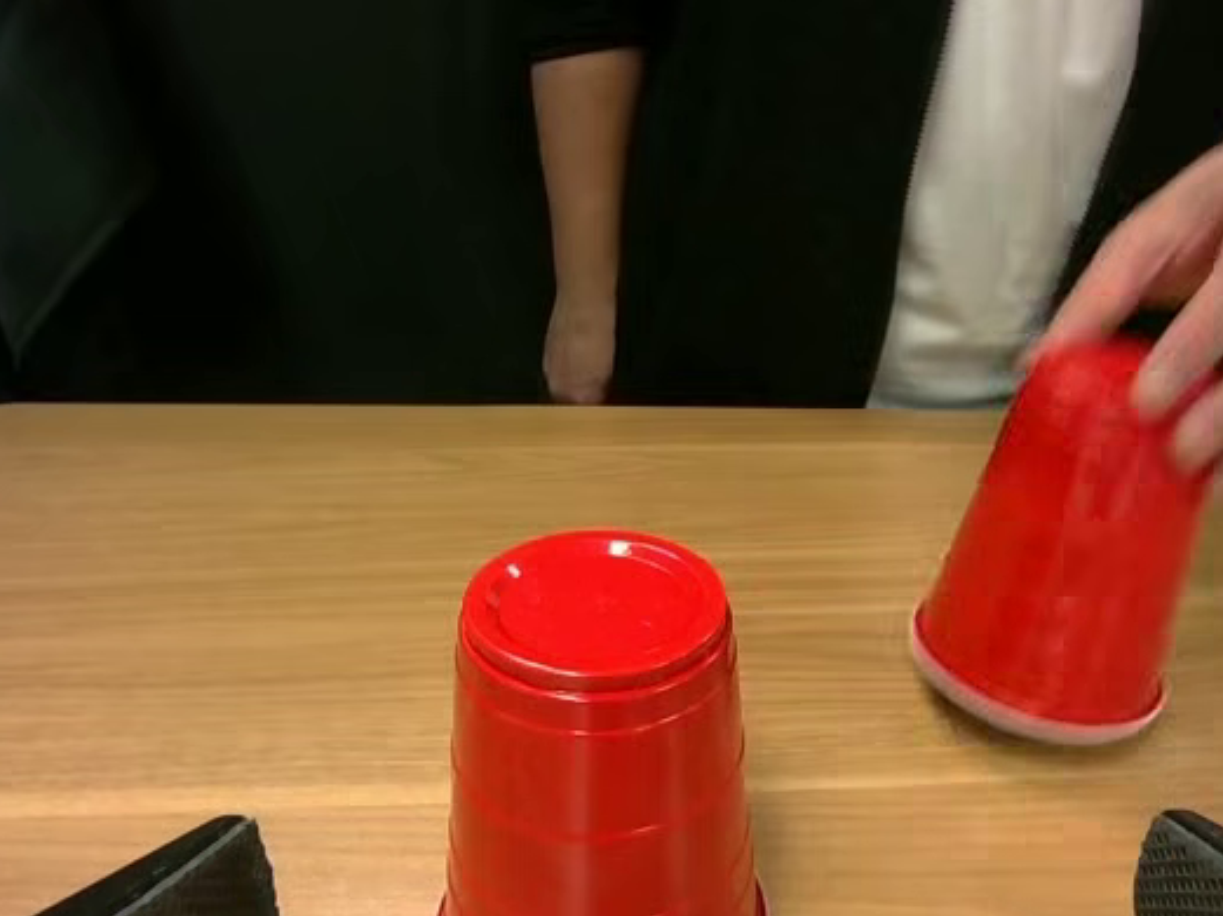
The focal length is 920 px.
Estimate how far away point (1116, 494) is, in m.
0.278
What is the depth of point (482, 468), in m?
0.524
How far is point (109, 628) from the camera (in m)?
0.377
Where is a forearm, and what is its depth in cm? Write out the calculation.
Location: (585, 90)
Edges: (586, 55), (586, 304)
Apparent size = 304 - 55 = 249 px
True size ≈ 15.7 cm
Depth = focal length · true size / apparent size = 920 · 15.7 / 249 = 58.0 cm
